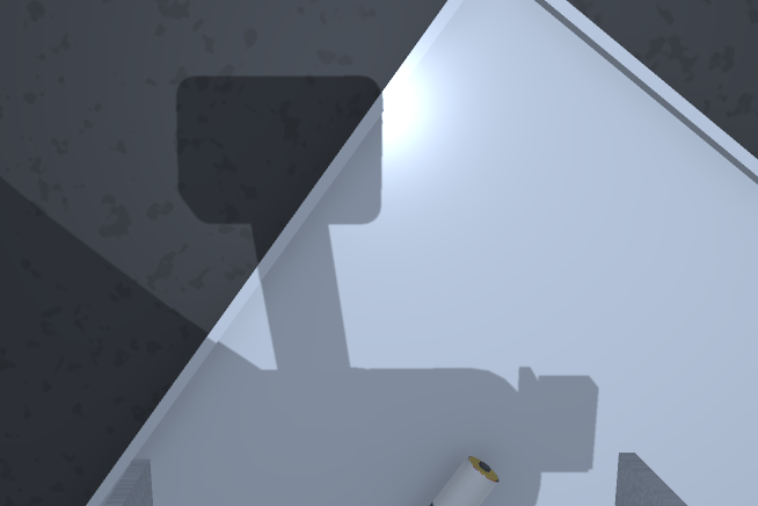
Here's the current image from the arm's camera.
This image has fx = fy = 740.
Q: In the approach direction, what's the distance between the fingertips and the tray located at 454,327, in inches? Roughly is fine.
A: 5
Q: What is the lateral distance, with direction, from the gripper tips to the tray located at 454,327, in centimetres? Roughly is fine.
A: right 3
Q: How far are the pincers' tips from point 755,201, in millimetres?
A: 185
